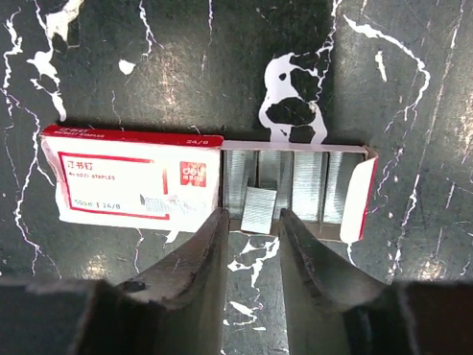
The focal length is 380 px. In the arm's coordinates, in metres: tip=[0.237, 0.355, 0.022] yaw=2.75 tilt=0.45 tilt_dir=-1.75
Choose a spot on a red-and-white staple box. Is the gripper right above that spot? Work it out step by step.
Red-and-white staple box: pixel (131, 177)
Where the gripper would land: (256, 214)
Gap right in the image ≈ -0.047 m
Gap up in the image ≈ 0.019 m
Image right, in the arm's axes = (cos(yaw), sin(yaw)) = (cos(2.75), sin(2.75)) = (-0.924, 0.382)
Image up, in the arm's axes = (-sin(yaw), cos(yaw)) = (-0.382, -0.924)
Move = gap right × image right + gap up × image up = -0.047 × (-0.924, 0.382) + 0.019 × (-0.382, -0.924) = (0.036, -0.036) m
Target = tip + move = (0.237, 0.355) + (0.036, -0.036) = (0.273, 0.319) m
Distance to move = √(0.036² + (-0.036)²) = 0.051 m
Lined up (within 0.02 m)? 0.051 ≥ 0.02, so no
